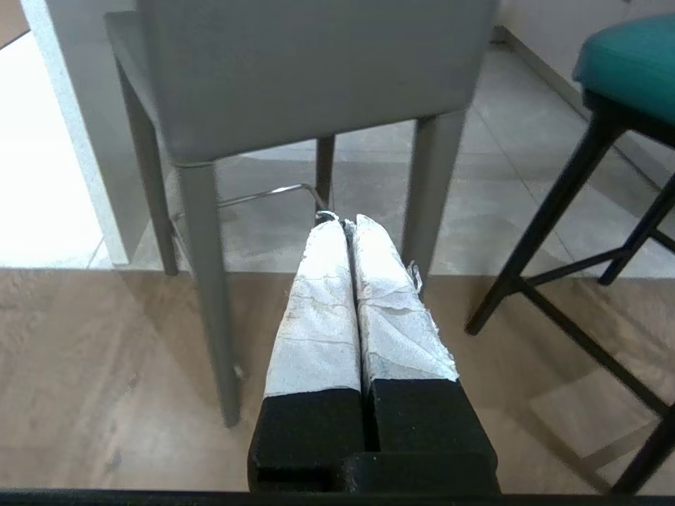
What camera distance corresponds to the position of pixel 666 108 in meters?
0.543

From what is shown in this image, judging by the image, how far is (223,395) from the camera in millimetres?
729

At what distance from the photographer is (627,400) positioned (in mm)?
916

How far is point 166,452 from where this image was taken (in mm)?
758

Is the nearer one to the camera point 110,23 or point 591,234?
point 110,23

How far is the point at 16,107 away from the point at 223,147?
172.2cm

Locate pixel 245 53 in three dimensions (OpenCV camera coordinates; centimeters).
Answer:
(-8.4, -18.2, 41.5)

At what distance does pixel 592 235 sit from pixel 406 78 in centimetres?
102.1

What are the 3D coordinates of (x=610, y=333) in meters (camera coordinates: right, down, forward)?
(0.596, 0.177, 1.037)

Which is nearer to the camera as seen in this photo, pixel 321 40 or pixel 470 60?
pixel 321 40

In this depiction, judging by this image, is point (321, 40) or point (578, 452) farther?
point (578, 452)

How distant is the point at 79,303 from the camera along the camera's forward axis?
98.2cm

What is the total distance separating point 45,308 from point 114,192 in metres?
0.298

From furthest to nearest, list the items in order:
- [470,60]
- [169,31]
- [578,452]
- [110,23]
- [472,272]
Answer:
1. [472,272]
2. [578,452]
3. [110,23]
4. [470,60]
5. [169,31]

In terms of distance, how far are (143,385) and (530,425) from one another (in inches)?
28.68

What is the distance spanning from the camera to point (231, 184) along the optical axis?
1.385 m

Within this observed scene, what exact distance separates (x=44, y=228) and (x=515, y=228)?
127.9 centimetres

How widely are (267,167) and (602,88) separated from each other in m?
1.032

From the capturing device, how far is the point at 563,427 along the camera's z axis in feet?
2.833

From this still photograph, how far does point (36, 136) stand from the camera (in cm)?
152.2

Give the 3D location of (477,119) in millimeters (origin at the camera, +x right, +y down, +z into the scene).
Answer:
(550, -529, 1855)

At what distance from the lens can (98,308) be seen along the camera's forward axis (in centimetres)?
97.3

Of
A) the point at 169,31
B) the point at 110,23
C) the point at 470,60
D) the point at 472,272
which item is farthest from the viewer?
the point at 472,272
